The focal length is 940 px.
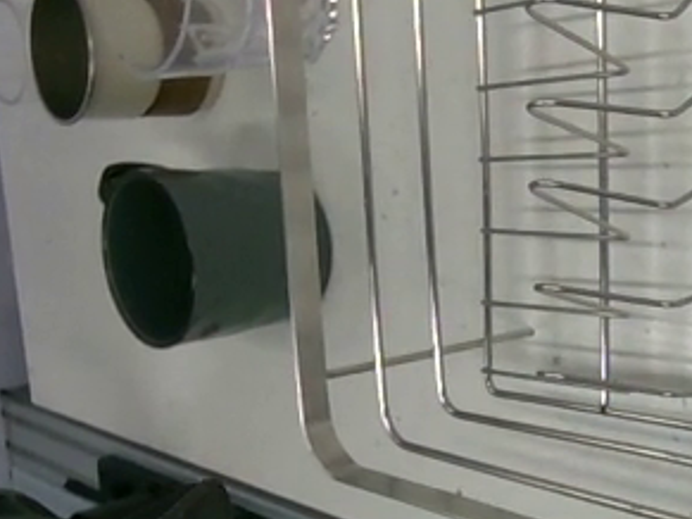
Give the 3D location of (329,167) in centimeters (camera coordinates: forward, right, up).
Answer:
(50.6, -0.7, 4.7)

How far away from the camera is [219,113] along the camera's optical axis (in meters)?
0.577

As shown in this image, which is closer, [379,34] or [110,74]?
[379,34]

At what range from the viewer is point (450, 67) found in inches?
17.01

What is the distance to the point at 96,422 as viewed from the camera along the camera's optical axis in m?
0.768

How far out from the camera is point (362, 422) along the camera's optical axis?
0.510m

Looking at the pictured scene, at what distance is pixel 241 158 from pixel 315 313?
0.746 ft

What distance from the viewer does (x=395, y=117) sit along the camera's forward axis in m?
0.464

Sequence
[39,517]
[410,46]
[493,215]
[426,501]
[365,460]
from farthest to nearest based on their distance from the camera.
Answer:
[39,517], [365,460], [410,46], [493,215], [426,501]

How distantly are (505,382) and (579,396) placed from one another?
0.043 meters

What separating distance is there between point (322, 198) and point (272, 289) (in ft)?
0.191

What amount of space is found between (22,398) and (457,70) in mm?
596

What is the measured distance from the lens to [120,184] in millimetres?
503

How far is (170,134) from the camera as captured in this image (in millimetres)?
623

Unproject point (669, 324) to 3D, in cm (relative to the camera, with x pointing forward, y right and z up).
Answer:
(35.6, 12.7, -2.5)

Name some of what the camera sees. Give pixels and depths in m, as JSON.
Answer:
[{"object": "dish rack", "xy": [288, 122], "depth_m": 0.350}]

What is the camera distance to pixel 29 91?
0.765 metres

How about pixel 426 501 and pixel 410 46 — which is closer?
pixel 426 501
